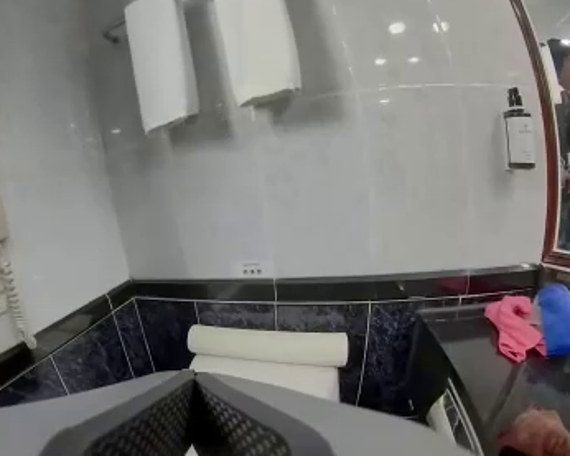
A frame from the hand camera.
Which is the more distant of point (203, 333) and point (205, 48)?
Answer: Looks like point (203, 333).
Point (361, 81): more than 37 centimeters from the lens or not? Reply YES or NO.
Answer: YES
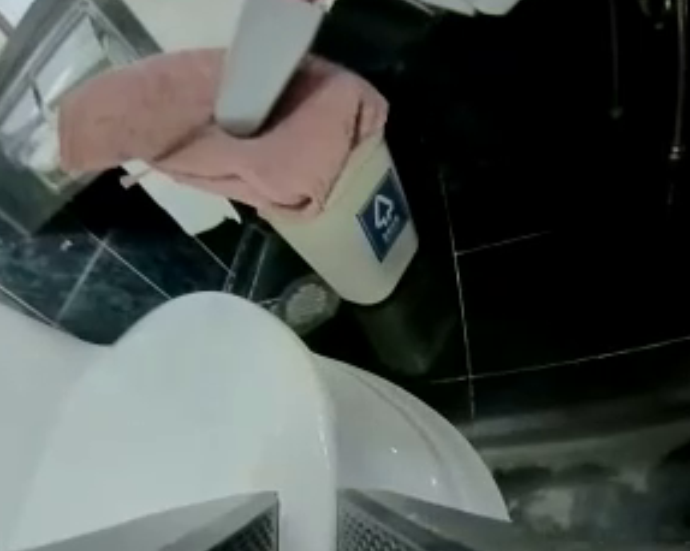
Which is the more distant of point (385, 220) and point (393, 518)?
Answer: Looks like point (385, 220).
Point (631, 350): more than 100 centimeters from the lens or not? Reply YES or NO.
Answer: NO
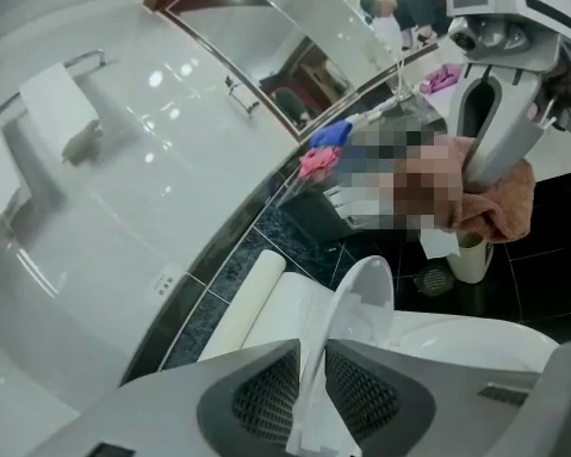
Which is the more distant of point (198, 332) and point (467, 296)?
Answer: Looks like point (467, 296).
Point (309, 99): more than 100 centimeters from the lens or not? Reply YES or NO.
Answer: NO
